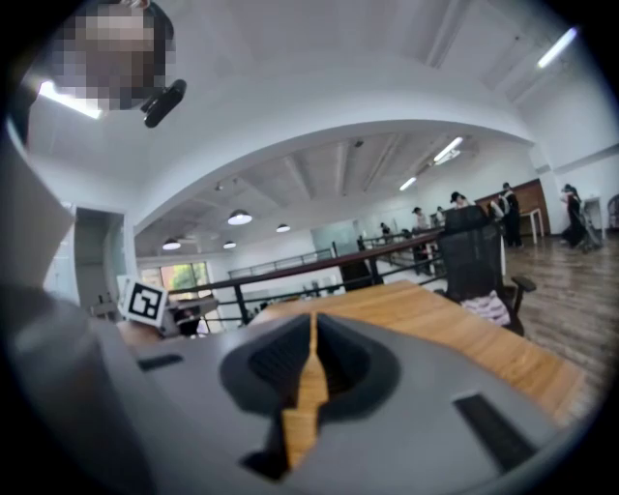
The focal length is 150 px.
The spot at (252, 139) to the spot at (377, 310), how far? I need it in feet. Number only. 5.8
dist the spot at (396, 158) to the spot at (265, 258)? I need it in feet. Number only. 21.7
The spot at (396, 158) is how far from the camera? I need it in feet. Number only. 12.9
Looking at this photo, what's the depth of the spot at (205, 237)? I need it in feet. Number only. 15.7
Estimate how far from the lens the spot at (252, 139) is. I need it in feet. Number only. 4.1
